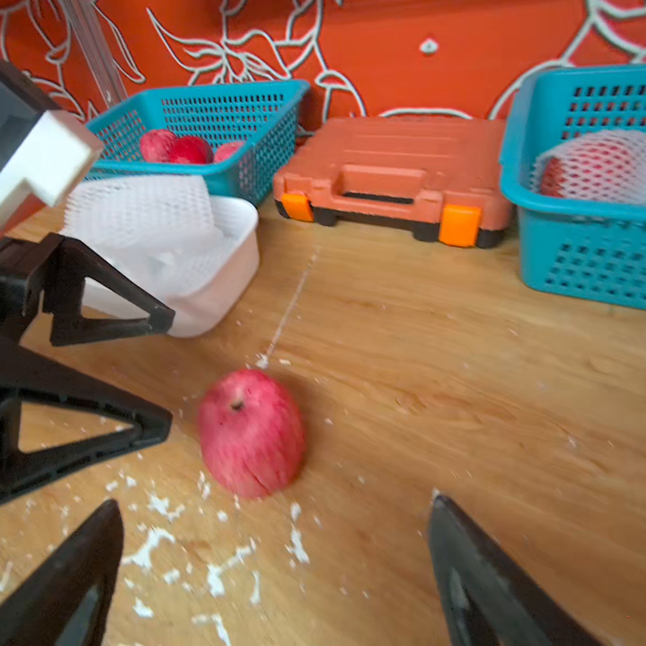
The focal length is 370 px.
The round red apple at (250,423) has a width of seven centimetres.
In this photo, of the orange tool case at (408,171) and the round red apple at (250,423), the one closer to the camera is the round red apple.
